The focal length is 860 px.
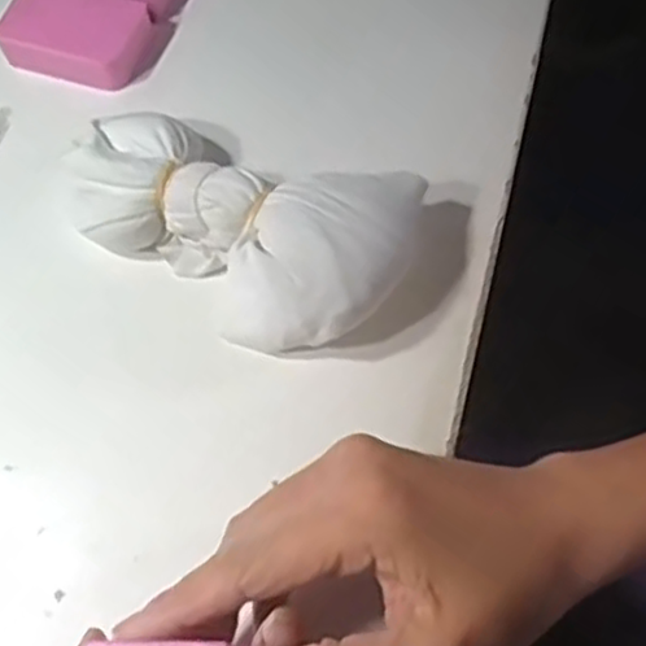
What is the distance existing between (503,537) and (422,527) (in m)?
0.027

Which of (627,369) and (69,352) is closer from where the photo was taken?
(69,352)

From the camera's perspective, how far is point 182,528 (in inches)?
13.27

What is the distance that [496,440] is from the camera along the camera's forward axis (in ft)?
4.692

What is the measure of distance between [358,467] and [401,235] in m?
0.125

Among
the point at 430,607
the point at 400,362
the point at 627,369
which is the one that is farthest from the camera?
the point at 627,369

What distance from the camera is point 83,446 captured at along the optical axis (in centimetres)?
35.9

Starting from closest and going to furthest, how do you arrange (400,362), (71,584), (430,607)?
(430,607) → (71,584) → (400,362)

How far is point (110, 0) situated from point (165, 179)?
137 mm

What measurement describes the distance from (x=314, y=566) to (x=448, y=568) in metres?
0.038

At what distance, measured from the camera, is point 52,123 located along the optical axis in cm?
43.5

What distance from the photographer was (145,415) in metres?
0.364

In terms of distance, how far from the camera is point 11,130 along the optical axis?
1.433 feet

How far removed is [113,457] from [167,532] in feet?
0.135

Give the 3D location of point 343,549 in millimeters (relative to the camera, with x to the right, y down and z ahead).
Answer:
(6, 63, 243)

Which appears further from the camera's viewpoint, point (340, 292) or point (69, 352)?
point (69, 352)

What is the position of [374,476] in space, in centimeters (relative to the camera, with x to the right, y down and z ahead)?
(1.5, 4.4, 24.9)

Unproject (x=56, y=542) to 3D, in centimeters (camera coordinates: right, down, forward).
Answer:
(-10.3, 8.5, 33.6)

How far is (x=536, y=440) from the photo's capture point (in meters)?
1.428

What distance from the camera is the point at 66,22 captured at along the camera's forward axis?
0.442 meters

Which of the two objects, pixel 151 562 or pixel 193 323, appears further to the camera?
pixel 193 323

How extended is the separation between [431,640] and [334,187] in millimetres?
184

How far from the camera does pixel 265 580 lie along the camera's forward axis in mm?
246
